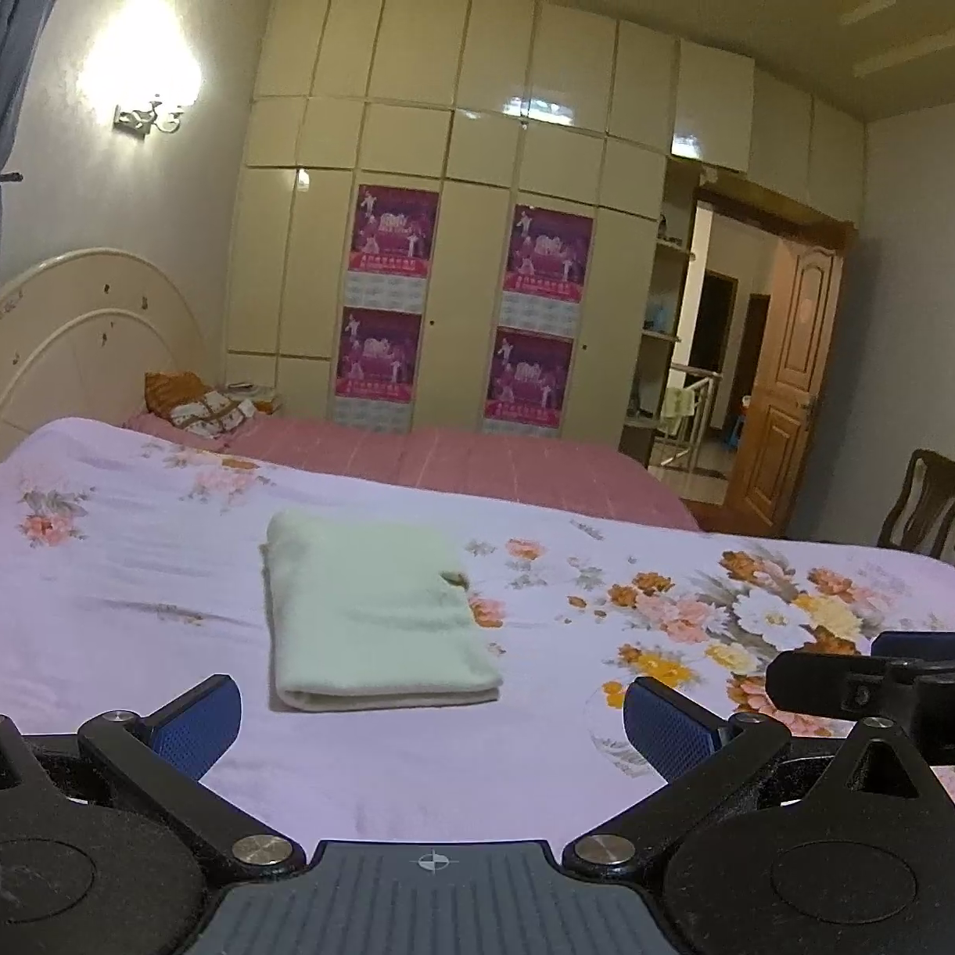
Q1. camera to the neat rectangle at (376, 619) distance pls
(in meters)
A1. 0.505 m.

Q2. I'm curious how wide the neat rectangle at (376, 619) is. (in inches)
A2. 7.3 in.

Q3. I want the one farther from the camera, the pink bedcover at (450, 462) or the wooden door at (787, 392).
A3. The wooden door.

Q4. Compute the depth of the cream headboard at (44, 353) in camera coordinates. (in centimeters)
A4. 123.9 cm.

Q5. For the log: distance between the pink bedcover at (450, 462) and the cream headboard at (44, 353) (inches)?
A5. 52.5 in.

